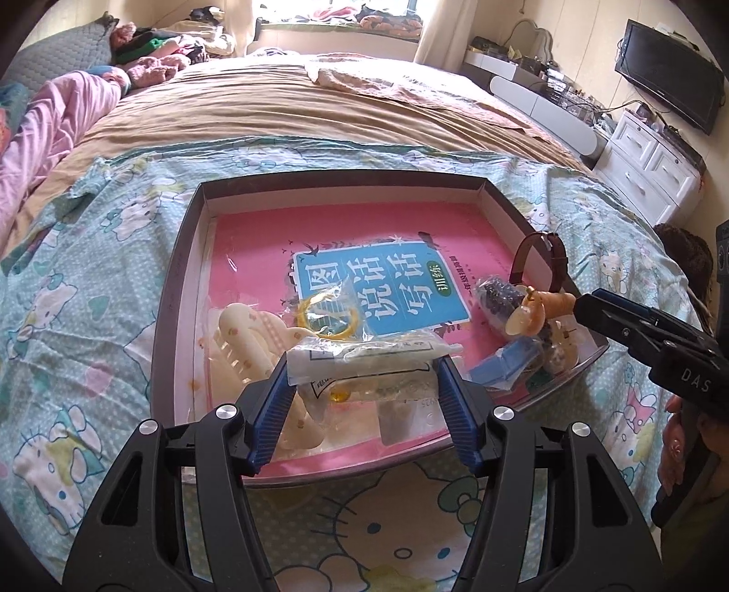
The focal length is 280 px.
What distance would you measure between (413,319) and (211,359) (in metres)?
0.136

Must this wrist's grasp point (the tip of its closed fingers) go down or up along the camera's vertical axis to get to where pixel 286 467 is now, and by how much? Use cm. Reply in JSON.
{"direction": "down", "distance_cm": 5.6}

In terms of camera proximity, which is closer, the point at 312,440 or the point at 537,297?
the point at 312,440

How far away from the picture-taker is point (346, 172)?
0.794 feet

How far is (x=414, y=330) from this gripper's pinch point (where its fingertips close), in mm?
66

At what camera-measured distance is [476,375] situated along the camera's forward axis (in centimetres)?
15.6

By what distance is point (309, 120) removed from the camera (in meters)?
0.410

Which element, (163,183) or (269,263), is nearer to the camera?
(269,263)

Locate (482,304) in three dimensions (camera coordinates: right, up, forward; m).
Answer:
(0.086, -0.010, 0.191)

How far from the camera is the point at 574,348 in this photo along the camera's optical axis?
166 mm

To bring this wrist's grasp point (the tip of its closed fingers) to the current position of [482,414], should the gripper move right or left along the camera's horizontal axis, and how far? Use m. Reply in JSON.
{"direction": "right", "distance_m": 0.037}

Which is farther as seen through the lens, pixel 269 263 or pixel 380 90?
pixel 380 90

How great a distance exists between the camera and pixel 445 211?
0.284 m

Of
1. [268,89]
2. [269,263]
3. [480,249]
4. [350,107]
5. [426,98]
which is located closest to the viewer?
[269,263]

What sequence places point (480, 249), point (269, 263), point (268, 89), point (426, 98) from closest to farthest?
1. point (269, 263)
2. point (480, 249)
3. point (268, 89)
4. point (426, 98)

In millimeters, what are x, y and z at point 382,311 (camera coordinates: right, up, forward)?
(13, -14, 191)

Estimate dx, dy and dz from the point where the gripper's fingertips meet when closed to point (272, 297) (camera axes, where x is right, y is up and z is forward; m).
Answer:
(-0.062, 0.030, 0.055)

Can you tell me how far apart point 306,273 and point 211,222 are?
10.7 cm

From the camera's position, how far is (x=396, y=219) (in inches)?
10.23

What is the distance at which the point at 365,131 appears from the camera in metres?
0.402

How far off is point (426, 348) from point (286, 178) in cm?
19.4

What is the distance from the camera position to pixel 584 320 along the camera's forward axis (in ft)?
0.417

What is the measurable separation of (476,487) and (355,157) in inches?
14.42

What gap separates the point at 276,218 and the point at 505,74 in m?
2.297

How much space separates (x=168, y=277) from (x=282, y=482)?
0.432ft

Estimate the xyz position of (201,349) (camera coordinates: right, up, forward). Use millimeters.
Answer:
(-102, -37, 153)

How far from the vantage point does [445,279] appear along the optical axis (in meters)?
0.219
